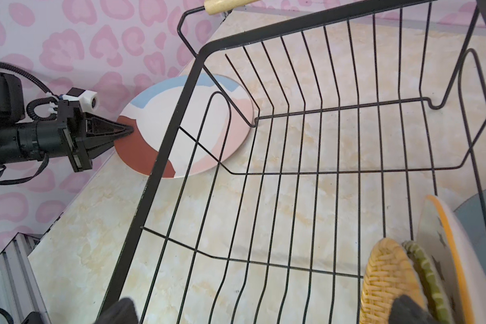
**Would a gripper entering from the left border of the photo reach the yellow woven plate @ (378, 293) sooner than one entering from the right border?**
no

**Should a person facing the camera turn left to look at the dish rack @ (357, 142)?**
yes

